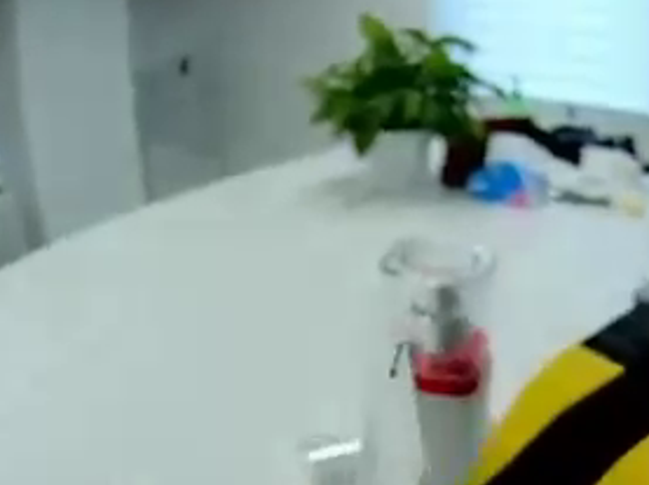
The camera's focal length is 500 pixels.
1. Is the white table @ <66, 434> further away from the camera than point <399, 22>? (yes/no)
no
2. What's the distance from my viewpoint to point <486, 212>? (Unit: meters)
0.839
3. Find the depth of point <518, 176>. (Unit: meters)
0.864
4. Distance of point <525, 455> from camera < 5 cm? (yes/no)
no
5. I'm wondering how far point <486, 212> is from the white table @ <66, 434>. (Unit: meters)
0.723
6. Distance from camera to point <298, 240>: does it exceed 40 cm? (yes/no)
yes
